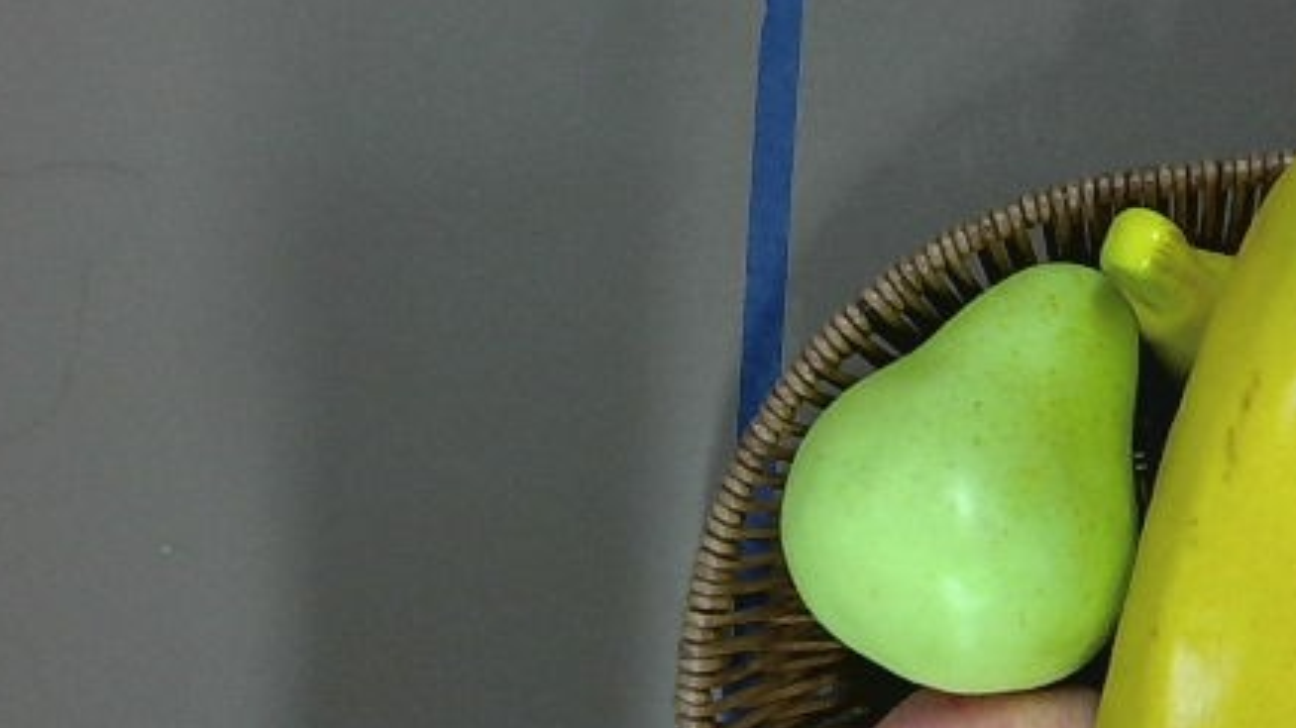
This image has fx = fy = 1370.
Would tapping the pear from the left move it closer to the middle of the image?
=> No.
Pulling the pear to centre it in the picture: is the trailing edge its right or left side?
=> Right.
